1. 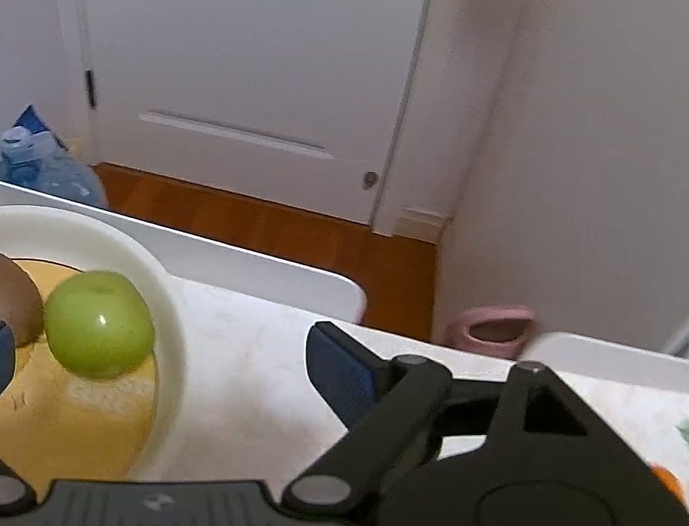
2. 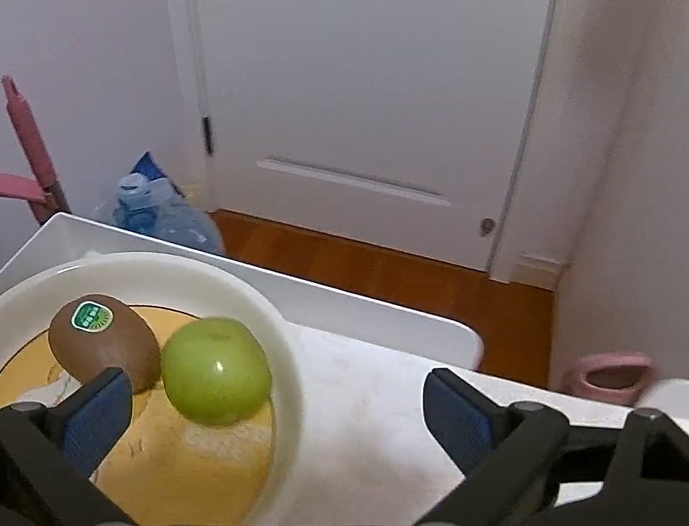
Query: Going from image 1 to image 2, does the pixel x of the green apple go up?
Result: Yes
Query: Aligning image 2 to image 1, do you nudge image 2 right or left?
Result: Left
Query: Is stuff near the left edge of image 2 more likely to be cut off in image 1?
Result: Yes
